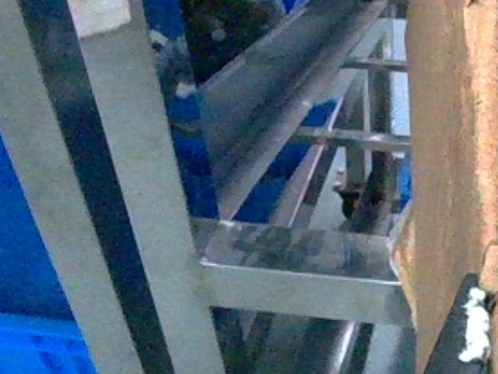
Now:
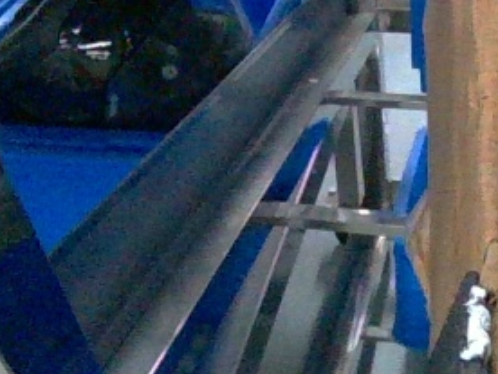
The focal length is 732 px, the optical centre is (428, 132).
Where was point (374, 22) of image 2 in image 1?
[386, 10]
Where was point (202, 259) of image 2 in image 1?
[264, 150]
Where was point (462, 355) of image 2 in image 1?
on the gripper
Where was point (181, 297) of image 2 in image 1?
[251, 170]
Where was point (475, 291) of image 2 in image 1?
on the gripper
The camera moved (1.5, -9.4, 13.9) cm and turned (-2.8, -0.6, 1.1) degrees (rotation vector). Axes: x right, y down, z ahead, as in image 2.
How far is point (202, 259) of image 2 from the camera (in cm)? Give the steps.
In image 1: (264, 150)
Lens distortion: small
With the camera's turn undone = (264, 150) rotated by (2.8, 0.6, -1.1) degrees = (272, 117)
Disparity in y = 117 - 259 = -142 px
Pixels from centre = 117 - 132 = -15 px
Depth = (focal length * move down - pixels from centre * move ahead) / disparity = (732 * (-9.4) - (-15) * 13.9) / (-142) = (-6880.8 - (-208.5)) / (-142) = -6672.3 / (-142) = 47.0 cm
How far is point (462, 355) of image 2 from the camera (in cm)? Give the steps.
In image 1: it moves with the camera, so can't triangulate
Depth by eye ≈ 7.9 cm
